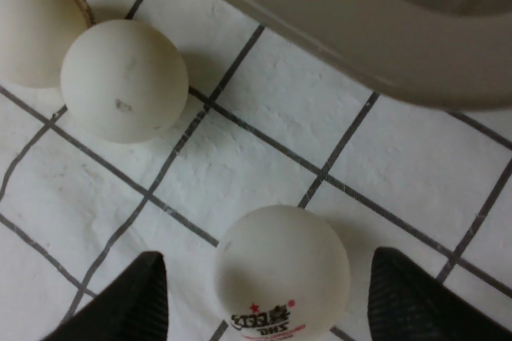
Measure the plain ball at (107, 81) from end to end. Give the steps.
Actual size ≈ 4.0 cm
Edges: (61, 81), (187, 81)
Apparent size = 187 - 61 = 126 px
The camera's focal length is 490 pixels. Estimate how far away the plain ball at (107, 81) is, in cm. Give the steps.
Distance from the camera = focal length · actual size / apparent size = 490 · 4.0 / 126 = 15.6 cm
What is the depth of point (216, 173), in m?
0.173
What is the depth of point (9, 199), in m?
0.186
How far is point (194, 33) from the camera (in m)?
0.183
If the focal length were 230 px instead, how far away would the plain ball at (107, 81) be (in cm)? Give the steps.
Distance from the camera = focal length · actual size / apparent size = 230 · 4.0 / 126 = 7.3 cm
